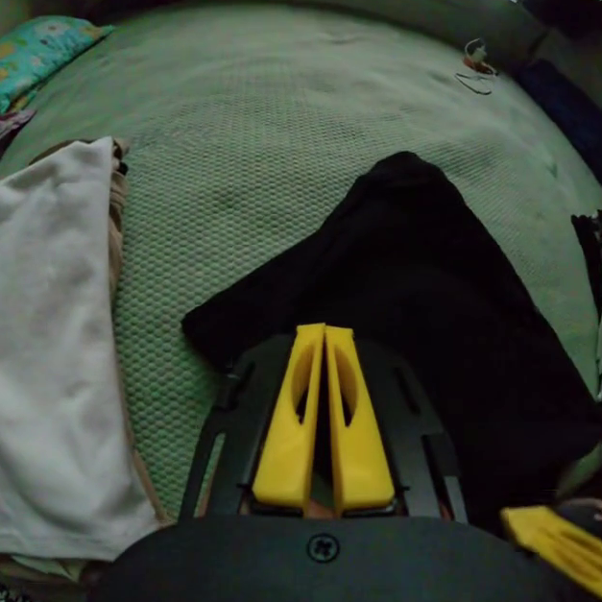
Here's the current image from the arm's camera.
Given the spot at pixel (x=499, y=318) and the green bedspread at (x=267, y=126), return the one closer to the camera.
the spot at pixel (x=499, y=318)
What's the camera's distance to the spot at pixel (x=438, y=268)?
31.0 centimetres
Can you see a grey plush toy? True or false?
false
